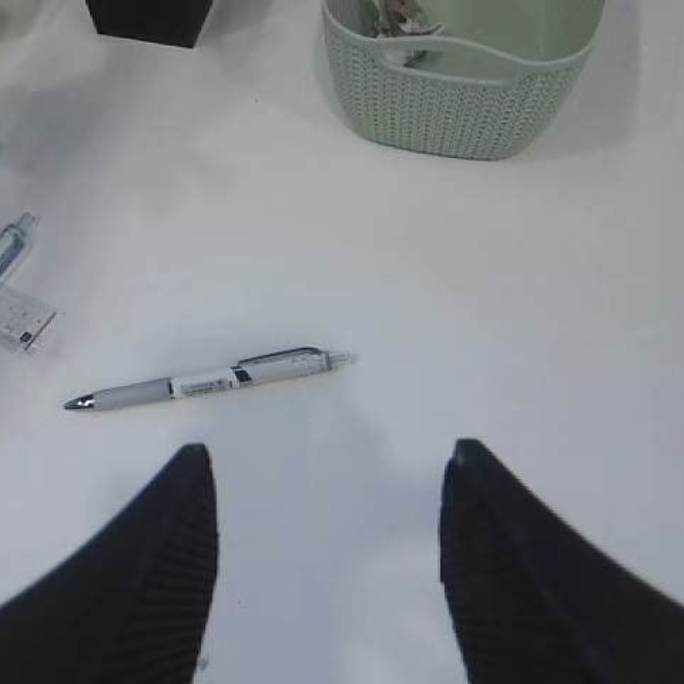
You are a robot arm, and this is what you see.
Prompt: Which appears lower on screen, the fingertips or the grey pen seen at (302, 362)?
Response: The fingertips

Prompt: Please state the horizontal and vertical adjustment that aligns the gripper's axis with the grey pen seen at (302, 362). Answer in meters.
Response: 0.008 m to the left and 0.102 m down

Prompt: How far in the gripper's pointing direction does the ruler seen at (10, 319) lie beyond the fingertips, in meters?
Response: Around 0.258 m

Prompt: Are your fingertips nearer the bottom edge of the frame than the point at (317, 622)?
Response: No

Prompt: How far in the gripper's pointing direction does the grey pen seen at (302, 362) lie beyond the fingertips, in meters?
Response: Around 0.225 m

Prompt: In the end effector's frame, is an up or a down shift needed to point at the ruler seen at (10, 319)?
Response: Down

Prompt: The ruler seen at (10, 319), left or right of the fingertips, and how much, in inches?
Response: 6.7 in to the left

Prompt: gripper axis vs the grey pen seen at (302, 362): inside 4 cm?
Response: No

